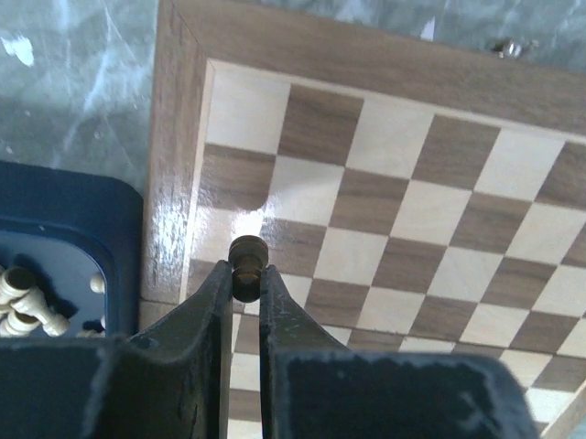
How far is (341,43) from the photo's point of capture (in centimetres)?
15.3

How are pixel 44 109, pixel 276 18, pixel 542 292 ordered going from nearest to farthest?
pixel 276 18, pixel 44 109, pixel 542 292

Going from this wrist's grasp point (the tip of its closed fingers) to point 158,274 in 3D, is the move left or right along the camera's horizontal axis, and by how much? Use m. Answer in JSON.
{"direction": "left", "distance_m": 0.051}

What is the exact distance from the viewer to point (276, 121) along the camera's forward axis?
6.46 inches

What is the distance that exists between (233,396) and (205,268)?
0.311 ft

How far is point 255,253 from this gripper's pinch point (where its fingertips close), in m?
0.006

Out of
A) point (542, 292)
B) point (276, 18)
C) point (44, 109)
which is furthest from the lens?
point (542, 292)

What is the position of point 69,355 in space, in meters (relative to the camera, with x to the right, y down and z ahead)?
(-0.019, 0.012, 0.032)

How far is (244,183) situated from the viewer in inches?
6.91

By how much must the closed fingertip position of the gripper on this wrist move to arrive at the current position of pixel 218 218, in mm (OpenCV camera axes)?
(-19, -19, 34)

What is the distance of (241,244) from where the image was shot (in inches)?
6.10

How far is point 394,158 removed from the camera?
0.18 metres

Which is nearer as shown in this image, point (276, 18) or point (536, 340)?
point (276, 18)

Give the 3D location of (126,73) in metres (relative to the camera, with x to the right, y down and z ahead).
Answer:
(-0.075, -0.066, 0.173)

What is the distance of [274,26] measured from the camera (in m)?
0.15

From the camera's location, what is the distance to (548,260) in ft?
0.68

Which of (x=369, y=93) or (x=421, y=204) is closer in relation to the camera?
(x=369, y=93)

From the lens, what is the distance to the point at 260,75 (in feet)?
0.51

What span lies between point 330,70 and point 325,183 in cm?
4.8

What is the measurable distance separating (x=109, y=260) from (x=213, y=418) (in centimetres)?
10.6

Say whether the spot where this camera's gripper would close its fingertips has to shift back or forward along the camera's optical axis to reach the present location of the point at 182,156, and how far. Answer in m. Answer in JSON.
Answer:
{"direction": "forward", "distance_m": 0.019}

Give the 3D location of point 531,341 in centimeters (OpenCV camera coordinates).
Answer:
(13.6, 7.0, 23.3)

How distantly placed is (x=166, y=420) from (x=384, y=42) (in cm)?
14.9

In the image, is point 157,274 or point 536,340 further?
point 536,340

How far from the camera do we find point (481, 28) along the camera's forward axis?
178 millimetres

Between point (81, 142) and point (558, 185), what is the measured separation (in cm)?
22.6

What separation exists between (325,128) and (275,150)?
0.076ft
